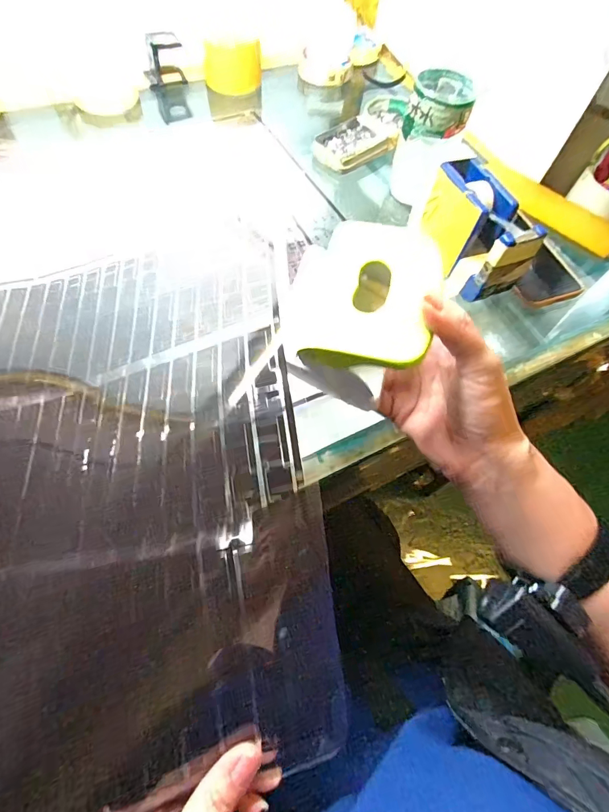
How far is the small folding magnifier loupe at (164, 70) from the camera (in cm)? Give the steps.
Edges: (163, 31), (163, 86)
Real span ≈ 7.7 cm
Apparent span = 86 - 31 = 55 px
Focal length ≈ 400 px
Distance = focal length · real span / apparent span = 400 · 7.7 / 55 = 56.0 cm
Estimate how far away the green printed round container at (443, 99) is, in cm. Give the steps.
Edges: (408, 104), (474, 104)
Real span ≈ 6.9 cm
Apparent span = 474 - 408 = 66 px
Distance = focal length · real span / apparent span = 400 · 6.9 / 66 = 41.8 cm
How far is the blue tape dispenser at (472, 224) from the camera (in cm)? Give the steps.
Edges: (438, 170), (530, 268)
Real span ≈ 13.4 cm
Apparent span = √((530 - 438)² + (268 - 170)²) = 134 px
Distance = focal length · real span / apparent span = 400 · 13.4 / 134 = 40.0 cm
